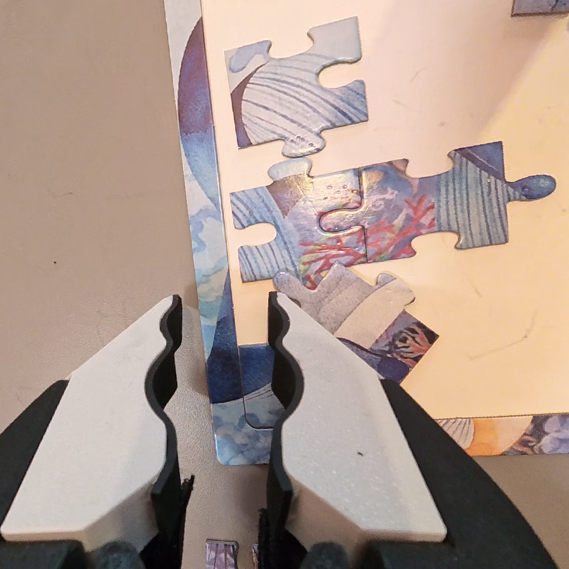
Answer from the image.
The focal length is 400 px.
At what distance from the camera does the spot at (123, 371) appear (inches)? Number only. 3.5
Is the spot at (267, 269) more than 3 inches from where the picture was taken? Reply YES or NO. YES
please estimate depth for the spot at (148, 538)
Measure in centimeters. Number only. 6.5
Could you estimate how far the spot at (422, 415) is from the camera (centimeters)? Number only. 8.6
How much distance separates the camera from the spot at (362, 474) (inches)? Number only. 2.7
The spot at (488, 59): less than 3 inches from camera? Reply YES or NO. NO
